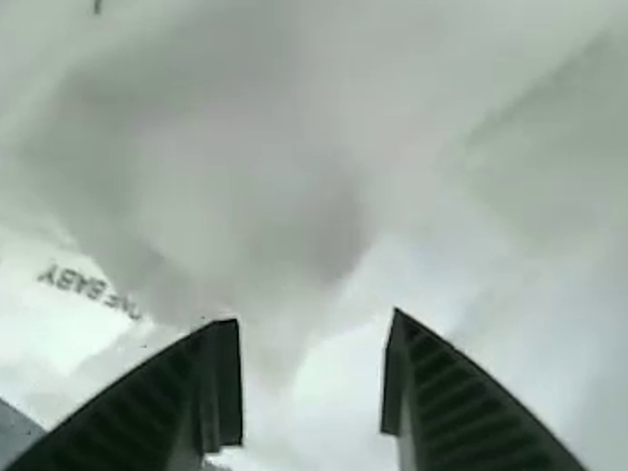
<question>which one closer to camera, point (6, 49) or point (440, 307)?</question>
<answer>point (6, 49)</answer>
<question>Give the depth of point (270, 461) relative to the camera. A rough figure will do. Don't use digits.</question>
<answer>seventeen centimetres</answer>
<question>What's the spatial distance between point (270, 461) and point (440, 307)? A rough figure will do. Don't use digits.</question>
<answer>five centimetres</answer>
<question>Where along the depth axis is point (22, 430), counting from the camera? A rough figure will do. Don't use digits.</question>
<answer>eighteen centimetres</answer>
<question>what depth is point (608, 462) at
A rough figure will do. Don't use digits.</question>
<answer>eighteen centimetres</answer>
